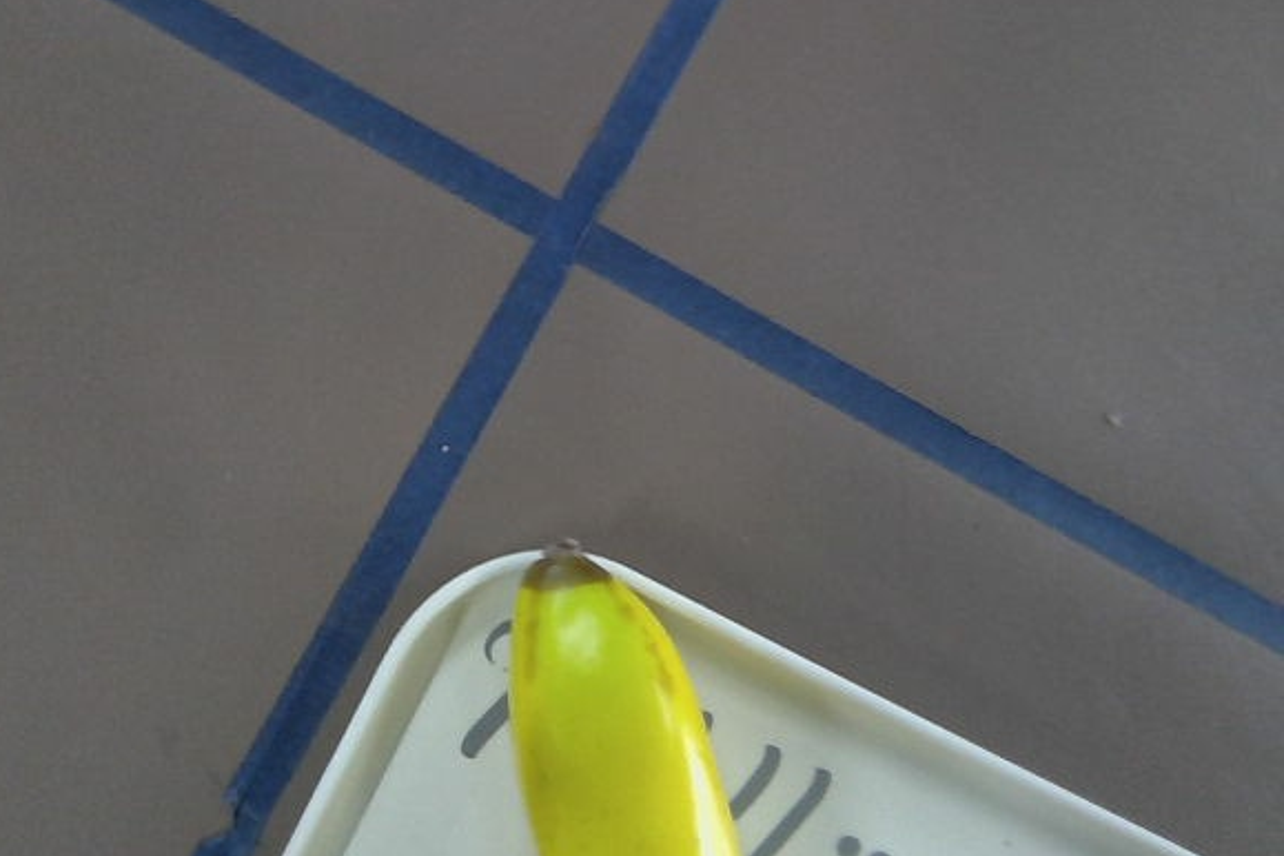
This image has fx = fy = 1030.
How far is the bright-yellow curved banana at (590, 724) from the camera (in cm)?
17.9
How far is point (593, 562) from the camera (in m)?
0.194
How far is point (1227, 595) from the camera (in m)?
0.230
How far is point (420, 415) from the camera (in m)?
0.213
